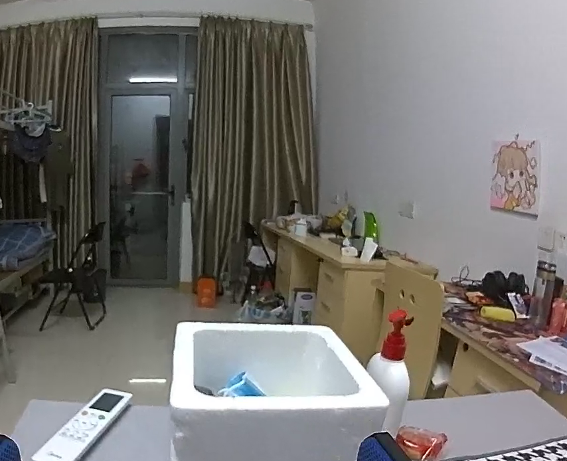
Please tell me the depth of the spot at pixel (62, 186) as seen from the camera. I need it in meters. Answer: 3.257 m
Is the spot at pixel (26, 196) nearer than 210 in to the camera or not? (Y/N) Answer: Y
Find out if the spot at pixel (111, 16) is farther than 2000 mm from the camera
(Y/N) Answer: Y
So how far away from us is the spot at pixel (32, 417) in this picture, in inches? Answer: 17.0 in
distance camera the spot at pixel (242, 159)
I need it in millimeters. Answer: 3868 mm
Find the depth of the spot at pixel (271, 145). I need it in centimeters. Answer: 394.2 cm
